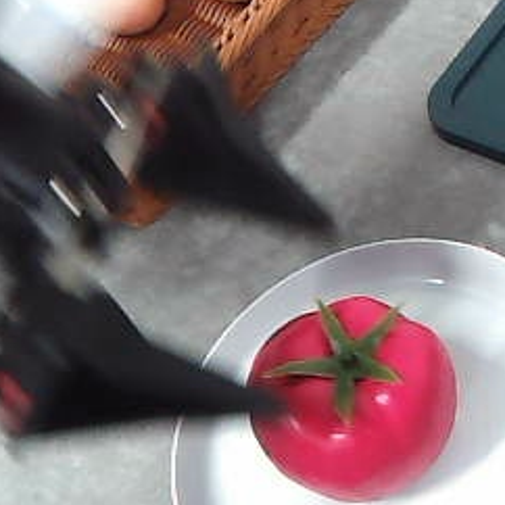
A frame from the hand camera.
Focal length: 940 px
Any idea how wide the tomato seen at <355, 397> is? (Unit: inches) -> Approx. 3.1 inches.
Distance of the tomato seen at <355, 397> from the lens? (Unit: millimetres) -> Approx. 334 millimetres.
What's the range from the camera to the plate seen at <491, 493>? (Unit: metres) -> Approx. 0.372 metres.
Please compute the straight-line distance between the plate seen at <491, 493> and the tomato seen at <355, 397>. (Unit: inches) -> Approx. 3.0 inches.
